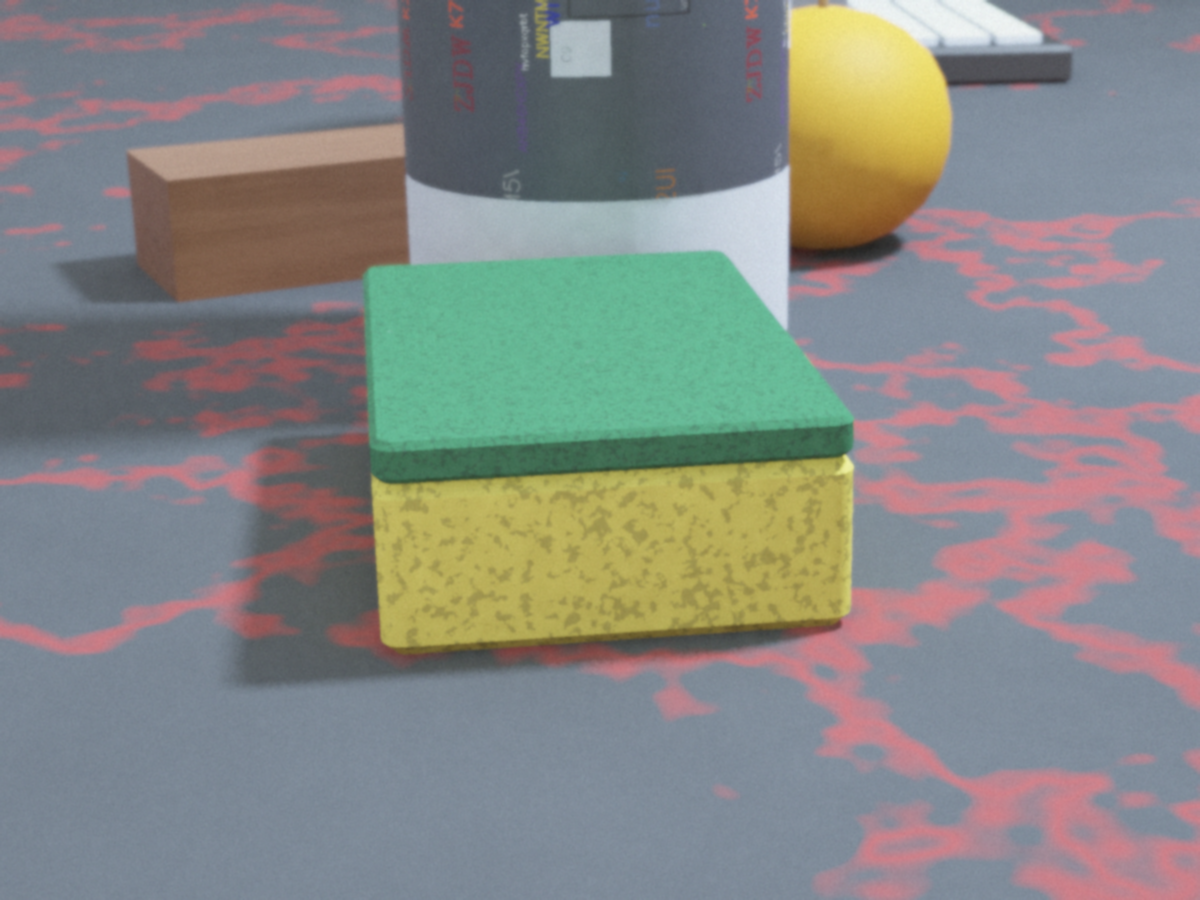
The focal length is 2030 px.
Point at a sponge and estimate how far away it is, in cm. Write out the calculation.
Pixel: (598, 455)
Opposite edges: (371, 461), (853, 437)
Apparent size = √((853 - 371)² + (461 - 437)²) = 483 px
True size ≈ 6.5 cm
Distance = focal length × true size / apparent size = 2030 × 6.5 / 483 = 27.3 cm
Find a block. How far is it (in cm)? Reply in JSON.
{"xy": [270, 211], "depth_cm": 46.7}
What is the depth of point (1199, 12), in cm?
92.6
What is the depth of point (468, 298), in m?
0.338
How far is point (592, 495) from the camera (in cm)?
27.3
